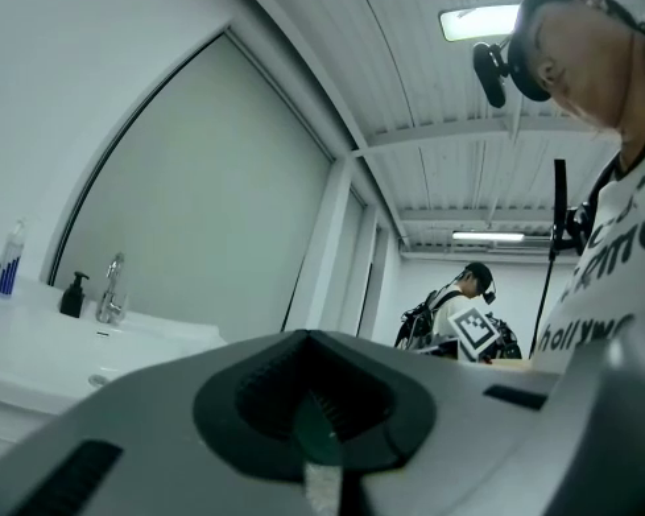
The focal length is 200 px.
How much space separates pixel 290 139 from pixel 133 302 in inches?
62.16

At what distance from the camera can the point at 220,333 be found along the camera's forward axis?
115.4cm

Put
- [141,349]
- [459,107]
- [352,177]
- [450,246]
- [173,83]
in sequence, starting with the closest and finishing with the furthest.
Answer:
[141,349]
[173,83]
[459,107]
[352,177]
[450,246]

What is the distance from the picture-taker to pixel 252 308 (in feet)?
4.454

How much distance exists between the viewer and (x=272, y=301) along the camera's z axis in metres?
1.522

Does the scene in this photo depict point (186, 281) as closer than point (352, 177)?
Yes

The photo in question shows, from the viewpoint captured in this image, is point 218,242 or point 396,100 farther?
point 396,100

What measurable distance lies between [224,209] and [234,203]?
0.245ft

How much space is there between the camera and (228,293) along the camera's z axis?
1.180m

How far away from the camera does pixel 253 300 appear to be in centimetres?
136.0

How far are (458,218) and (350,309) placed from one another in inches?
86.90

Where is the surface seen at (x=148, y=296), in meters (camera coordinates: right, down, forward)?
(-0.841, 0.210, 0.773)

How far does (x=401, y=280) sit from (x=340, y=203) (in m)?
2.920

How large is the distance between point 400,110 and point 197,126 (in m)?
1.765

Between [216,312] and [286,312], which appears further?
[286,312]

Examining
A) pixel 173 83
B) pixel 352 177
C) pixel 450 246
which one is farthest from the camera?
pixel 450 246

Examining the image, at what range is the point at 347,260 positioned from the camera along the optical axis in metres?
2.551

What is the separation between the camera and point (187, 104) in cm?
75.5

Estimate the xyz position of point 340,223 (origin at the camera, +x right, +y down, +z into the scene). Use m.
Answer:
(0.184, -0.337, 1.931)

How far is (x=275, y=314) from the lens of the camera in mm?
1556

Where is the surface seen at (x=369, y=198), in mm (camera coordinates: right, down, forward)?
(676, -828, 2679)

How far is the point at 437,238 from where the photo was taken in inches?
150.94

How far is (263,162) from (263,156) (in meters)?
0.049
